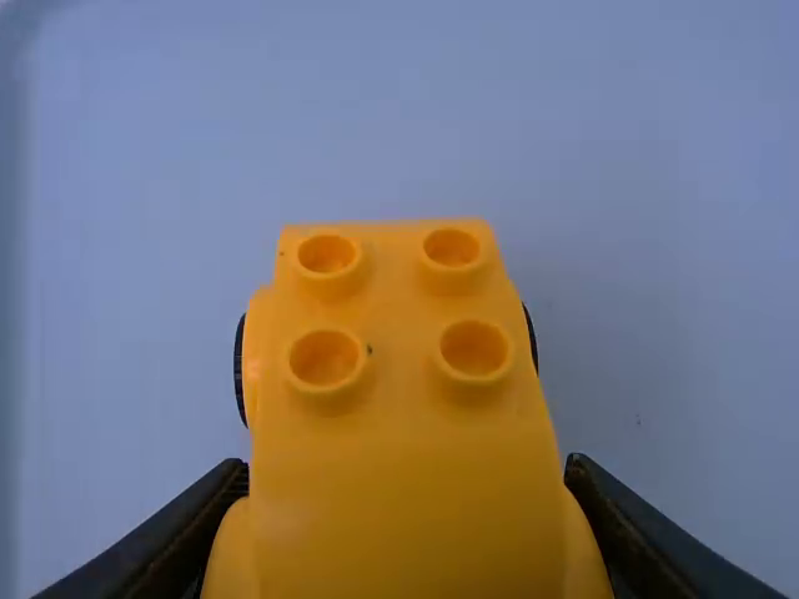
Is the yellow car block at (400,376) inside 3 in of the manipulator's finger tips? True or false?
Answer:
true
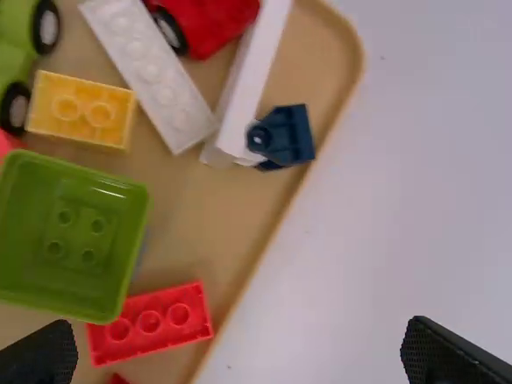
Is the yellow block at (82,110) inside 2.5 in of the manipulator's finger tips? True or false?
Answer:
false
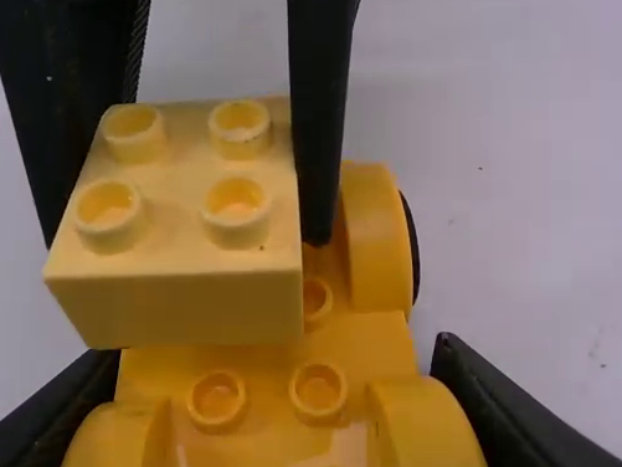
Is the dark wheel at (415,251) inside 1.8 in of the manipulator's finger tips? True or false?
Answer:
true
